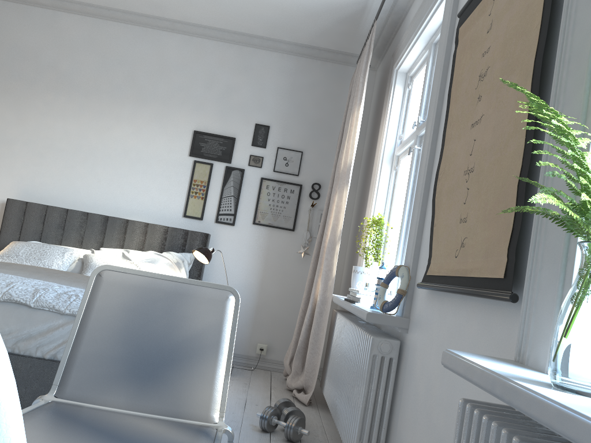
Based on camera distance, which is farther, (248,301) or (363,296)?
(248,301)

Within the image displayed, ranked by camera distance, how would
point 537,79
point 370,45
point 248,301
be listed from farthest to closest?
point 248,301 > point 370,45 > point 537,79

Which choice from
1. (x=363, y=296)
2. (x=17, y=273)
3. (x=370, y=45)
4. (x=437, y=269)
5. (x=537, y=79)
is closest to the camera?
(x=537, y=79)

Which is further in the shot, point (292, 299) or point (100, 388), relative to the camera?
point (292, 299)

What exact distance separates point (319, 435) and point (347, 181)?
1.58 metres

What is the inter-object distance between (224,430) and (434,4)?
7.82 feet

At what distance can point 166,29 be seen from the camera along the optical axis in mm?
4502

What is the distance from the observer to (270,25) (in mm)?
4223

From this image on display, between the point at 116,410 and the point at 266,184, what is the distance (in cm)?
326

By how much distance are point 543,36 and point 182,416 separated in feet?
4.42

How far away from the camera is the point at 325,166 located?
4.50 meters

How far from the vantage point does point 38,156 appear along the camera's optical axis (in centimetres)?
439

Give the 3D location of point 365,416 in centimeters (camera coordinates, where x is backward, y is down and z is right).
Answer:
(-221, 80, 30)

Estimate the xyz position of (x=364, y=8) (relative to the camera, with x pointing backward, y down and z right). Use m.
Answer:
(-3.71, -1.61, 0.50)

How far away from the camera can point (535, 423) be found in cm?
103

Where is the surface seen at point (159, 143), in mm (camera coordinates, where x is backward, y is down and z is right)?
(-4447, -756, -1186)

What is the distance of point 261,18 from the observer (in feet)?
13.6

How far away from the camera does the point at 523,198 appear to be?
126 centimetres

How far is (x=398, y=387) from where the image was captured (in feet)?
7.12

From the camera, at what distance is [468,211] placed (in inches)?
63.6

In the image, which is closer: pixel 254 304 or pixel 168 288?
pixel 168 288

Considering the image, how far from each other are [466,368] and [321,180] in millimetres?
3519

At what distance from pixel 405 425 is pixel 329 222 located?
179 cm
